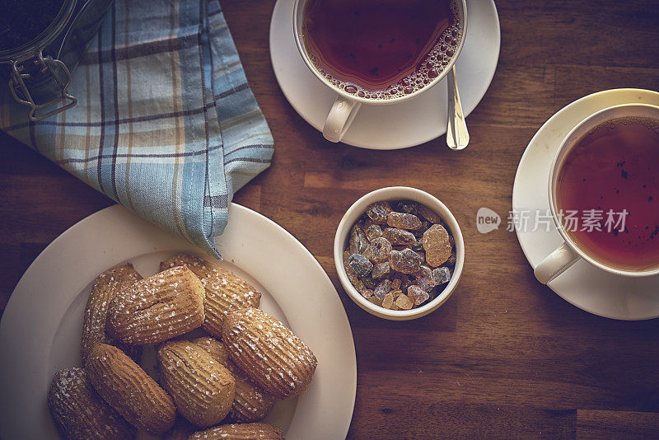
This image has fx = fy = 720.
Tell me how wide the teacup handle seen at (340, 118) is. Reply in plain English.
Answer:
Maybe 0.6 inches.
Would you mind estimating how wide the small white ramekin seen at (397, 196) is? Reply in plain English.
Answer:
Best guess: 3.3 inches.
